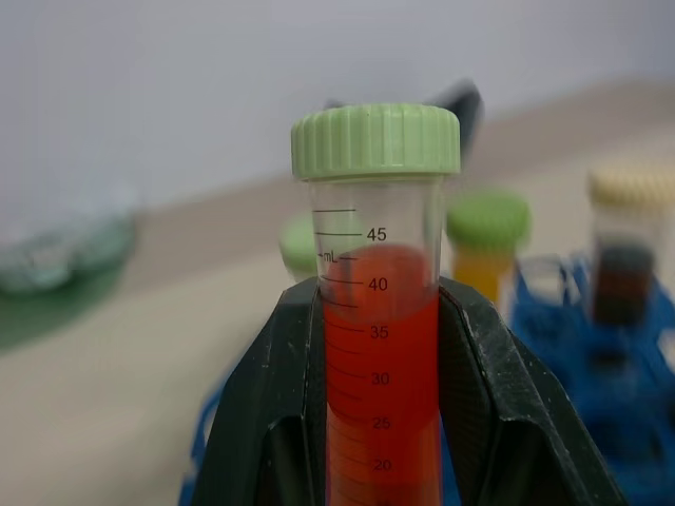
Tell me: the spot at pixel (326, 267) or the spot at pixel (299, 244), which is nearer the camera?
The spot at pixel (326, 267).
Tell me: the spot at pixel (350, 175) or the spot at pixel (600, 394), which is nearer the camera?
The spot at pixel (350, 175).
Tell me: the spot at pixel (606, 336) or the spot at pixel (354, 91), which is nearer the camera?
The spot at pixel (606, 336).
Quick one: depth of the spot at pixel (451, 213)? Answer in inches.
Roughly 7 inches.
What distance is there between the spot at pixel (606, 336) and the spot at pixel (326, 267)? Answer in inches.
Roughly 7 inches.
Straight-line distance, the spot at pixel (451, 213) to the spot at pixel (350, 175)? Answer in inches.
Roughly 4 inches.
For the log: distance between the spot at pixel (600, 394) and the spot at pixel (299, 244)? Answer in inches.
Roughly 6 inches.
